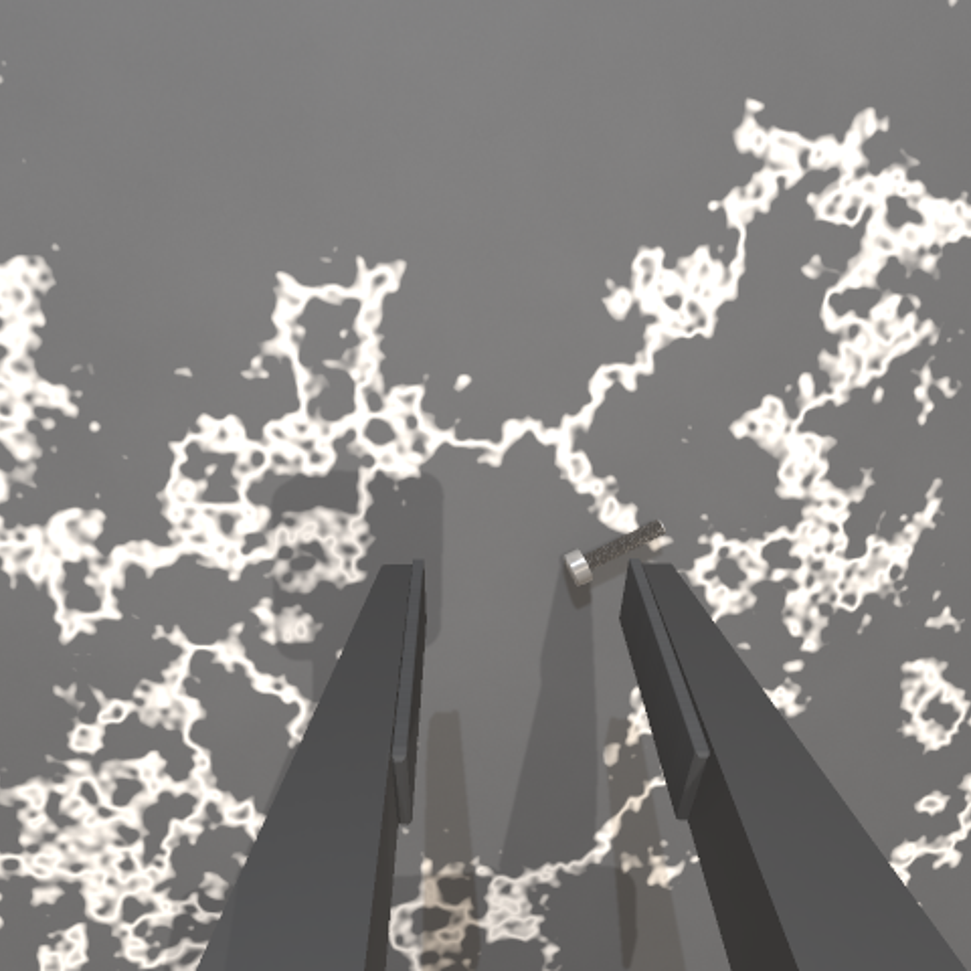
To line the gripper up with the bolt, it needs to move 0.02 m to the right.
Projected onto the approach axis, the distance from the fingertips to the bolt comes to 0.03 m.
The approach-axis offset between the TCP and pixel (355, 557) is 0.03 m.
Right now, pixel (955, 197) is 0.13 m from the gripper tips.
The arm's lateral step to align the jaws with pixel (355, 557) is 0.03 m to the left.
